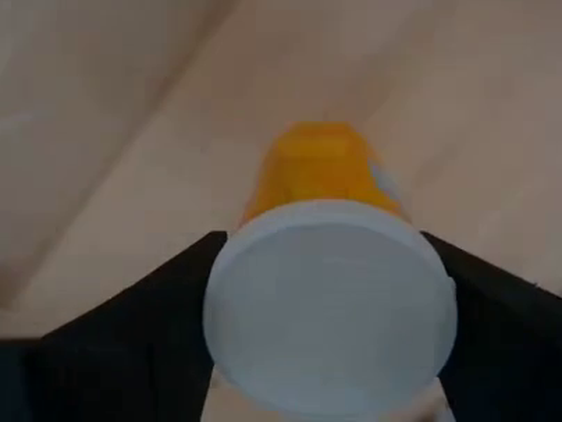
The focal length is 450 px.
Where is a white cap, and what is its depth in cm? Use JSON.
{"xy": [331, 309], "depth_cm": 7.5}
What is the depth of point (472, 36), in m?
0.173
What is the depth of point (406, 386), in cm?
7.9
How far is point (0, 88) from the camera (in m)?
0.159
